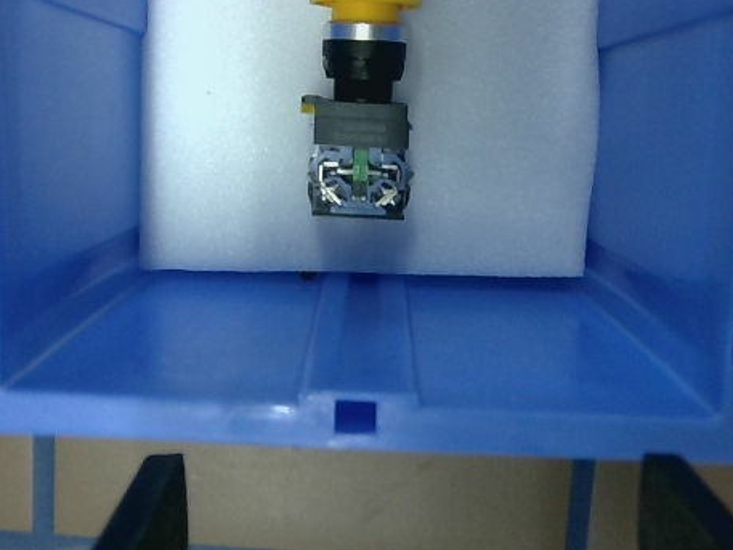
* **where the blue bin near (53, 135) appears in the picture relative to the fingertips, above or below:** above
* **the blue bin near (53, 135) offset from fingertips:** left by 101 millimeters, up by 70 millimeters, forward by 59 millimeters
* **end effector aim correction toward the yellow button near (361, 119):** left by 13 millimeters, up by 75 millimeters
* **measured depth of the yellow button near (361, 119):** 250 millimeters
